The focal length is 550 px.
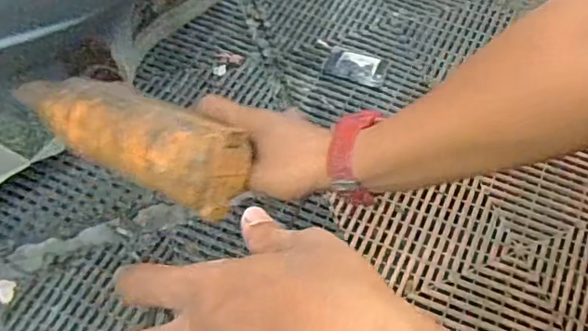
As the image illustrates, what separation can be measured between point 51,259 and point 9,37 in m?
0.33

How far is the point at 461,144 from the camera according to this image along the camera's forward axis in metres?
0.35

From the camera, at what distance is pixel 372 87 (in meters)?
0.81

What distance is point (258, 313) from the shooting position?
0.23m

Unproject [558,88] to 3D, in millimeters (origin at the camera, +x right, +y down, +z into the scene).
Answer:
(151, -44, 291)

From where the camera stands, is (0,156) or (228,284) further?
(0,156)

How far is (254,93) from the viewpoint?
2.766ft

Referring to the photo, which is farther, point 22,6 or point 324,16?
point 324,16

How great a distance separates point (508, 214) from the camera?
68.3 centimetres

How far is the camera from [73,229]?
0.77 m

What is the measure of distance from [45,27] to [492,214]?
53.4cm

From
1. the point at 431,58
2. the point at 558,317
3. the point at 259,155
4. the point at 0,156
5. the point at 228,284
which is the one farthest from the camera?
the point at 431,58

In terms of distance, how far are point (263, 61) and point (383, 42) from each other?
19.1cm

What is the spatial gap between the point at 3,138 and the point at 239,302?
0.53 meters

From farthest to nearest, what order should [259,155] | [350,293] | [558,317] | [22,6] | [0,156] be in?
1. [0,156]
2. [558,317]
3. [22,6]
4. [259,155]
5. [350,293]

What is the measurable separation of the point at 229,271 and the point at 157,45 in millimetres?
705

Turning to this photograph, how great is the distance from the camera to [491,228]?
67.7 cm

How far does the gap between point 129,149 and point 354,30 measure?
1.744 ft

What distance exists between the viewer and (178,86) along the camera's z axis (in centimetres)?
85.2

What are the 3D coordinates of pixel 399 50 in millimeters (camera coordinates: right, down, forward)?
(168, -182, 850)

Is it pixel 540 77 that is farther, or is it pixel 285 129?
pixel 285 129

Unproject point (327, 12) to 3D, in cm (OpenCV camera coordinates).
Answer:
(5.8, -25.3, 90.8)

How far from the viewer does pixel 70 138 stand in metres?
0.48
